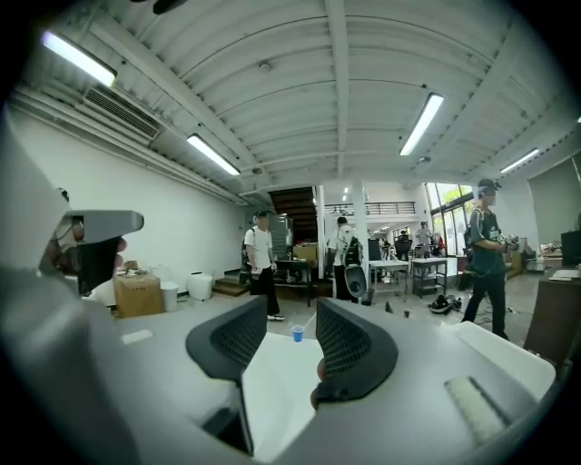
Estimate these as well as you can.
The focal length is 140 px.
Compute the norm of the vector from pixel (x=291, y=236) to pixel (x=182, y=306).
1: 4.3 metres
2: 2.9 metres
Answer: 2
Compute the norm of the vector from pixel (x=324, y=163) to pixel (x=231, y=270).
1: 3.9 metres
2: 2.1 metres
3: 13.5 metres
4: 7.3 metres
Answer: 1
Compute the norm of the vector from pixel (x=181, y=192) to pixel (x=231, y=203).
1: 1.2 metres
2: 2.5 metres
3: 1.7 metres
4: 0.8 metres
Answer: 3
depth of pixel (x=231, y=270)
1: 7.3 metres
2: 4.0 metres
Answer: 2
